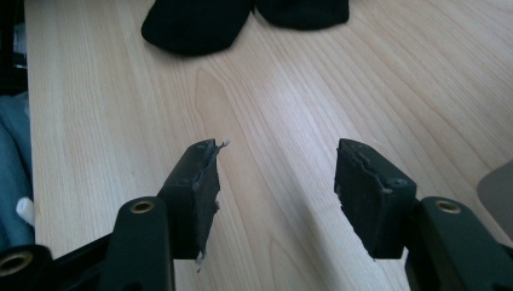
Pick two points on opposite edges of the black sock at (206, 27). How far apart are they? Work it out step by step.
Real size ≈ 7.5 cm
Opposite edges: (142, 27), (241, 27)
Size in the image = 241 − 142 = 99 px
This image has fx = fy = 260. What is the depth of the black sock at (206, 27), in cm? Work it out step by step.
Distance from the camera = focal length × real size ÷ size in the image = 260 × 7.5 ÷ 99 = 19.7 cm
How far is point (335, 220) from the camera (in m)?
0.143
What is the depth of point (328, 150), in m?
0.159
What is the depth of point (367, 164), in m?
0.081
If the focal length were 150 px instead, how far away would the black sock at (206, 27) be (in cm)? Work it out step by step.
Distance from the camera = focal length × real size ÷ size in the image = 150 × 7.5 ÷ 99 = 11.4 cm
